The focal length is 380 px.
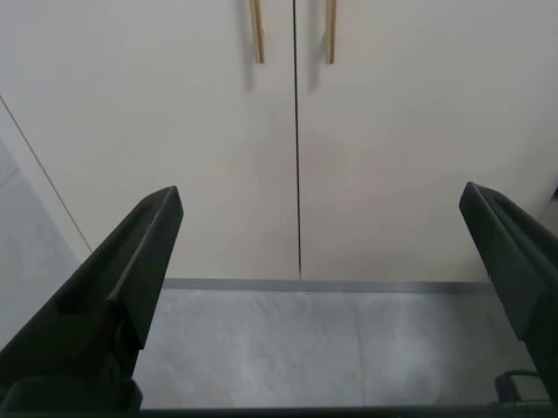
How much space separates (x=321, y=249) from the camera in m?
0.732

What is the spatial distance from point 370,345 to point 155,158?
22.96 inches

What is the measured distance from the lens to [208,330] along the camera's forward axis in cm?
85.2

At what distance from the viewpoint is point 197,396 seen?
2.452 ft

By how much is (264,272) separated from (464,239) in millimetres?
397

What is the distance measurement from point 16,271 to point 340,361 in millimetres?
616

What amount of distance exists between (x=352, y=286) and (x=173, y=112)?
58.2 centimetres

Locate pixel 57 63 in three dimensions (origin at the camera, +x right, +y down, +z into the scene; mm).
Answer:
(-284, -188, 496)

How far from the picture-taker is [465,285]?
88.3 cm

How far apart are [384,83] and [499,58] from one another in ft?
0.466

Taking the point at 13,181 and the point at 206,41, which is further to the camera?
the point at 13,181

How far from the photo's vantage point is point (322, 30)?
1.465ft

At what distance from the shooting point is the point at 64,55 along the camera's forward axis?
0.488 metres

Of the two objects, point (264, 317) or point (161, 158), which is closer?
point (161, 158)

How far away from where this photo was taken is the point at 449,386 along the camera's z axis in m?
0.735

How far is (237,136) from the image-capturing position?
0.559 m

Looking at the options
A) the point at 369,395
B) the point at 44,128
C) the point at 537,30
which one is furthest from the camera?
the point at 369,395

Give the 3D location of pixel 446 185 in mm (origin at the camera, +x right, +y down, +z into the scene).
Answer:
(275, -39, 601)

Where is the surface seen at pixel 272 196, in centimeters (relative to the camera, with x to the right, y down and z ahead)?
(-0.9, -2.1, 64.0)

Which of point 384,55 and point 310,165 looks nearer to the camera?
point 384,55

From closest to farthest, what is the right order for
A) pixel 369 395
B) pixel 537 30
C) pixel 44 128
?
1. pixel 537 30
2. pixel 44 128
3. pixel 369 395

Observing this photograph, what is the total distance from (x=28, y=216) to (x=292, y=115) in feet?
1.548

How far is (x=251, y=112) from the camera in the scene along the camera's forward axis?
530 mm
